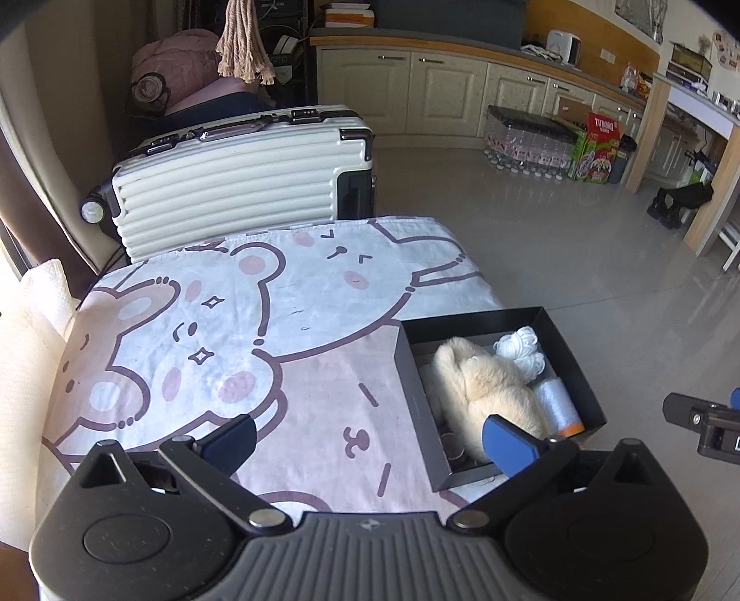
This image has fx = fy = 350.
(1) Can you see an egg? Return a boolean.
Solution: False
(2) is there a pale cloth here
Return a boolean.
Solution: True
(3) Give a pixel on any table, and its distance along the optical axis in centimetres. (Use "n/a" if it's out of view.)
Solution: x=324, y=286, 50.8 cm
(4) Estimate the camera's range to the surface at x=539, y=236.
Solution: ~95.0 cm.
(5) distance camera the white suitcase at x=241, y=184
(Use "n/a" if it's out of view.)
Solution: ~51.0 cm.
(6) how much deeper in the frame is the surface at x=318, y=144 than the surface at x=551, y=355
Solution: ~9.7 cm.
